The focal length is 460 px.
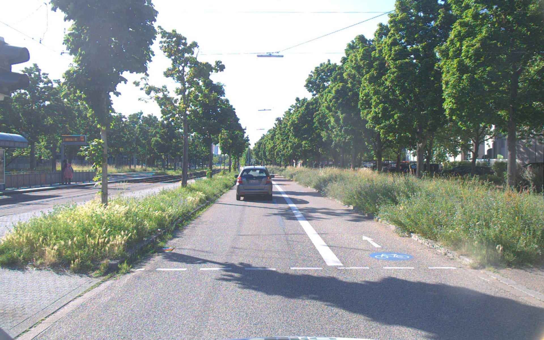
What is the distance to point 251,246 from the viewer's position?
892 cm

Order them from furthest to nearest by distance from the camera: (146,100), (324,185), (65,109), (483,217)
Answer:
1. (65,109)
2. (324,185)
3. (146,100)
4. (483,217)

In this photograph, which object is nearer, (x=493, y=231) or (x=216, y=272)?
(x=216, y=272)

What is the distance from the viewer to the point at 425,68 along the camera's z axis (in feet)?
93.9

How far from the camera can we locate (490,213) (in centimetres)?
781

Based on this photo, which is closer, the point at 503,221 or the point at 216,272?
the point at 216,272

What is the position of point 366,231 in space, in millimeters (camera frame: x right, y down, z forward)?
(2130, 1448, 10848)

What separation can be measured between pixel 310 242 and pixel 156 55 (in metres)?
5.76

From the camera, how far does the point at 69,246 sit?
737 cm

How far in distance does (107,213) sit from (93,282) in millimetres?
3706

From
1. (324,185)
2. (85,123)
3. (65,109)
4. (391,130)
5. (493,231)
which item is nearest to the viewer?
(493,231)

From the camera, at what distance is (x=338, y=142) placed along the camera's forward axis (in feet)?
195

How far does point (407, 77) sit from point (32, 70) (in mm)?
48326

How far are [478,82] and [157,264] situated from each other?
53.8 feet

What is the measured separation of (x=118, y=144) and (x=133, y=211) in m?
73.7

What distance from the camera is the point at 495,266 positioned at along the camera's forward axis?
269 inches

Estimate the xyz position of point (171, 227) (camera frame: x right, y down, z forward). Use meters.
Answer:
(-2.52, 1.38, 10.95)

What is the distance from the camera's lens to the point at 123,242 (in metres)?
7.85

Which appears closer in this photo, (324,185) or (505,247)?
(505,247)

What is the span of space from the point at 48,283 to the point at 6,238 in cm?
342

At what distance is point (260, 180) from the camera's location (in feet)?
65.8

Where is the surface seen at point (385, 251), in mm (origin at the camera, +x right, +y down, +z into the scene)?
(1996, 1463, 8345)

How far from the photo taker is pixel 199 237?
1038 centimetres
